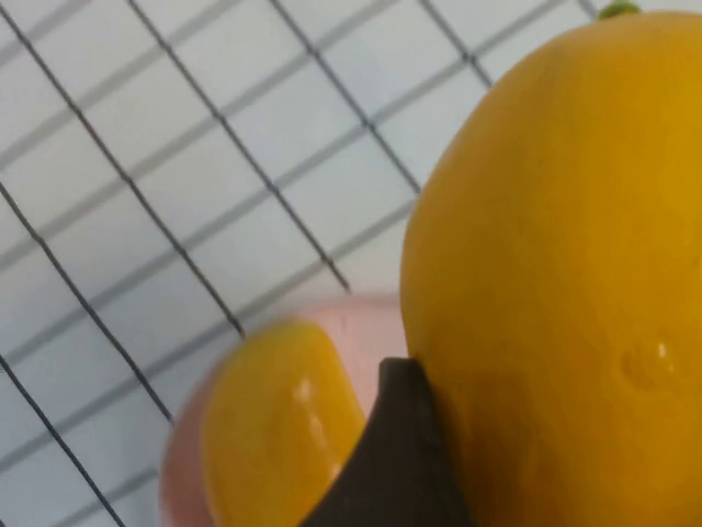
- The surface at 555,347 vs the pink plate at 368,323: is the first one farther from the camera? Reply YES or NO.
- NO
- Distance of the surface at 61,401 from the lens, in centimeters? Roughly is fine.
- Seen from the camera, the surface at 61,401 lies at a depth of 30 centimetres.
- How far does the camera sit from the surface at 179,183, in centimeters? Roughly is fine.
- The distance from the camera to the surface at 179,183 is 28 centimetres.
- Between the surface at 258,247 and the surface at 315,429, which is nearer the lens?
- Looking at the surface at 315,429 and the surface at 258,247, what sits nearer the lens is the surface at 315,429.
